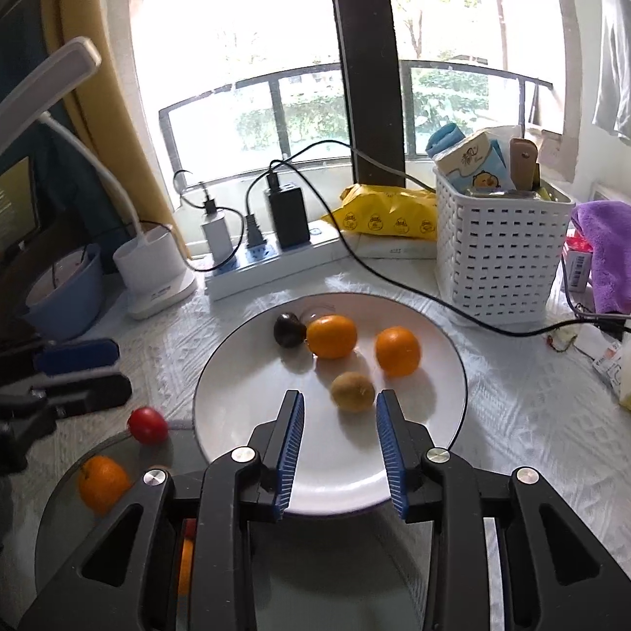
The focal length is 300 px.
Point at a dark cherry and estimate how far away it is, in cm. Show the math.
Pixel: (288, 330)
Endpoints: (290, 312), (290, 348)
Apparent size = 348 - 312 = 36 px
True size ≈ 2.9 cm
Depth = focal length · true size / apparent size = 300 · 2.9 / 36 = 24.2 cm
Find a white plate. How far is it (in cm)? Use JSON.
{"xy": [344, 469], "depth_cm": 16.0}
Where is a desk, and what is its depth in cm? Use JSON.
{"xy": [515, 415], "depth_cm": 17.2}
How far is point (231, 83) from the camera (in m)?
1.288
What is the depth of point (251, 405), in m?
0.203
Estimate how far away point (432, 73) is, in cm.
125.8
